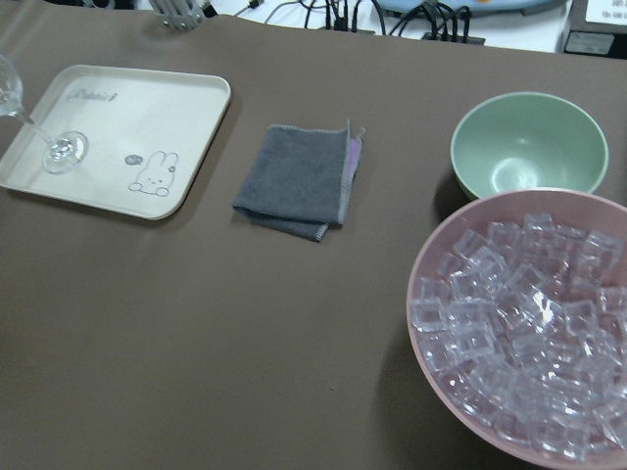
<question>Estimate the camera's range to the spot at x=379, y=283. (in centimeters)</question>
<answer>~45.4 cm</answer>
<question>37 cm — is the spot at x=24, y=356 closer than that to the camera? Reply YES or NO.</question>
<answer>NO</answer>
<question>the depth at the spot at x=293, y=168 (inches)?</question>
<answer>~20.8 in</answer>
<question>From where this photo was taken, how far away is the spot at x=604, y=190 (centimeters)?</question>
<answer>~44.7 cm</answer>
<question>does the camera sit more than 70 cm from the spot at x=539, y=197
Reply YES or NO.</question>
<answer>NO</answer>
